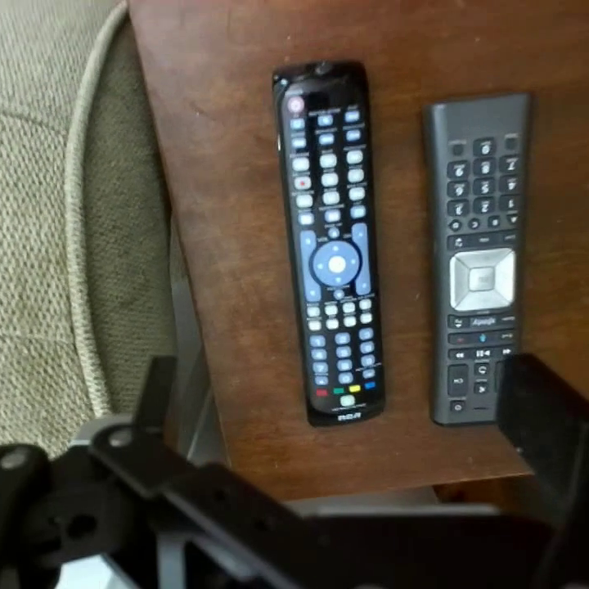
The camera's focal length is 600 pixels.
The width across the remote at x=334, y=246 works out to 4.6 cm.
The longest side of the remote at x=334, y=246 is approximately 20.6 cm.
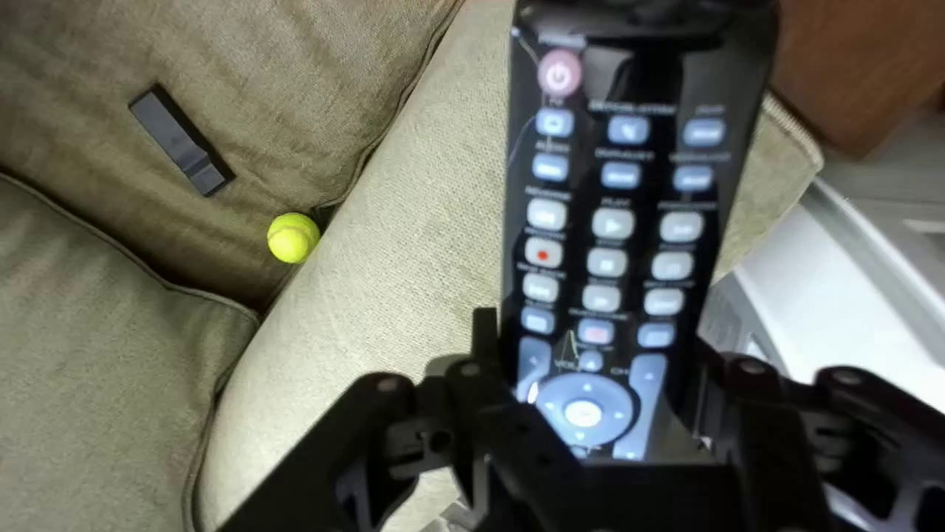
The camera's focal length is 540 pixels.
The width across the dark gadget at x=166, y=128 works out to 4.8 cm.
